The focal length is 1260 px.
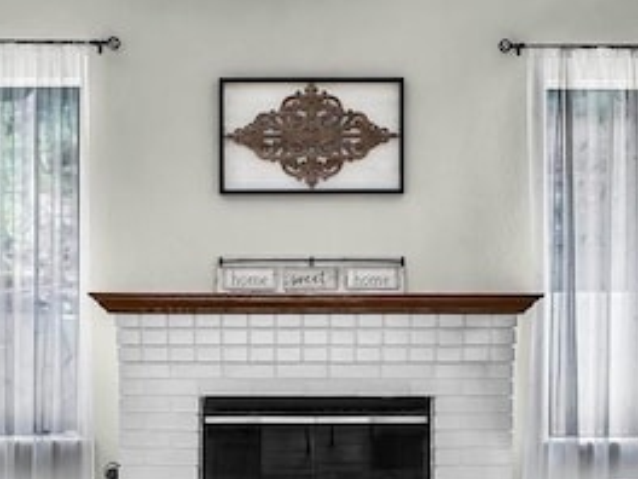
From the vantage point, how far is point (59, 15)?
216 inches

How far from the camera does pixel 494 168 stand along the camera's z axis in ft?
17.9

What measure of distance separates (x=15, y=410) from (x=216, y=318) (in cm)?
97

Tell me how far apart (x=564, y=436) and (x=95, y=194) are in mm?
2260

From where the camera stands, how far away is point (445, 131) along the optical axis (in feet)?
18.0

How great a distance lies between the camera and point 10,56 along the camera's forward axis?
5.40 metres

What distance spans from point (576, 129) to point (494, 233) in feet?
1.86

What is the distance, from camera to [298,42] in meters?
5.50

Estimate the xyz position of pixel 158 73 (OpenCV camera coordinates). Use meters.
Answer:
(-0.69, -0.71, 5.47)

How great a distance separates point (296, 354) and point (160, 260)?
0.76 m

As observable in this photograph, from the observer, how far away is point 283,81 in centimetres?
547

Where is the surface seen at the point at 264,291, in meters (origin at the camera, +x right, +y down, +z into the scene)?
(-0.23, 0.22, 5.27)

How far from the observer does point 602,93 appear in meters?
5.47

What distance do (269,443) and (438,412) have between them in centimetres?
70

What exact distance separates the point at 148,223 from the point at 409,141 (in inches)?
46.4

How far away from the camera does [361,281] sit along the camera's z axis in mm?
5363

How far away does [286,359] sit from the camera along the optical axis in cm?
515

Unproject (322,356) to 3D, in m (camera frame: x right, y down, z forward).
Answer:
(0.01, 0.48, 5.15)
